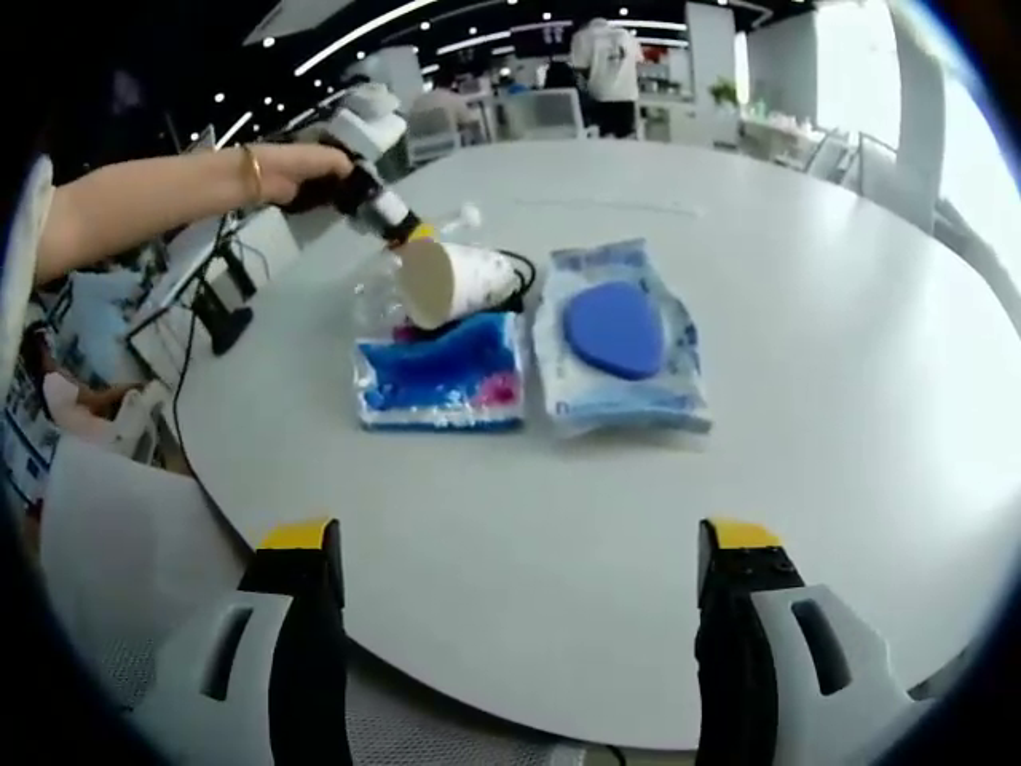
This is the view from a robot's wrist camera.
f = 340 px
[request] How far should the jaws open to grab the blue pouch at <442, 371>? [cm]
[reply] 6.7 cm
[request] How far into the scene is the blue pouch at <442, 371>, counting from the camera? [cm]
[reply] 24.8 cm
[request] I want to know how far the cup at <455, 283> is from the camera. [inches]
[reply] 9.0 in
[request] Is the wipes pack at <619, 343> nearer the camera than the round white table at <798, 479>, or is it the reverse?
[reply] The round white table
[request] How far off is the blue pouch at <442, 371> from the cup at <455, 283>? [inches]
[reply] 2.6 in
